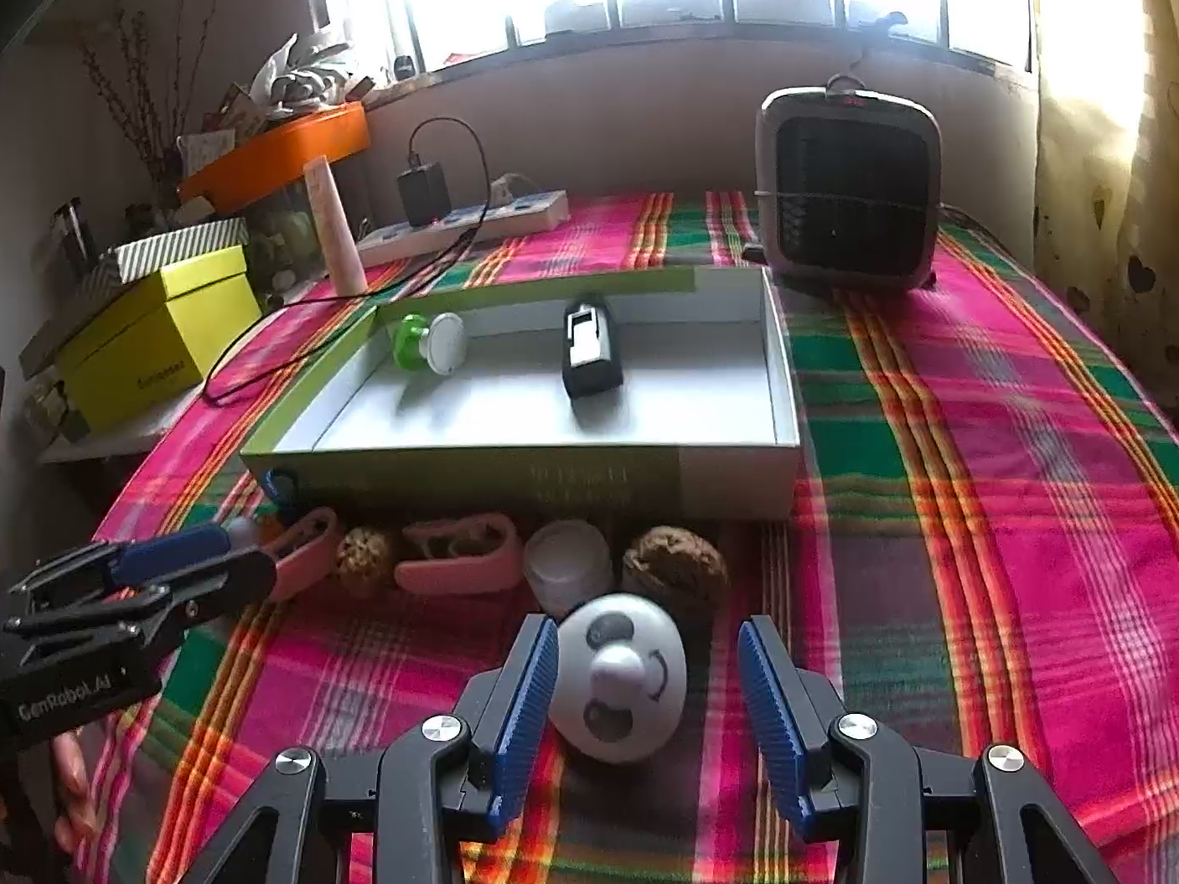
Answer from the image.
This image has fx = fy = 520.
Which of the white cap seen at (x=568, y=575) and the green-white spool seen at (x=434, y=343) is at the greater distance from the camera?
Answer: The green-white spool sits farther back.
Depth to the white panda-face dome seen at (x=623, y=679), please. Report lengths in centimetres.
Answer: Estimated at 11.9 cm.
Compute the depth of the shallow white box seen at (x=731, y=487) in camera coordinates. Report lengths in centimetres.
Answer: Approximately 16.5 cm.
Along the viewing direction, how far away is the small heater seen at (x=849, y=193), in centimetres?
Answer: Close to 25.1 cm.
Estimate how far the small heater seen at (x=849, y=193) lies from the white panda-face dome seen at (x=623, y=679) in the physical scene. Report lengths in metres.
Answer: roughly 0.290 m
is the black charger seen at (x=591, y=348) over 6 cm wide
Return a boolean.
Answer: false
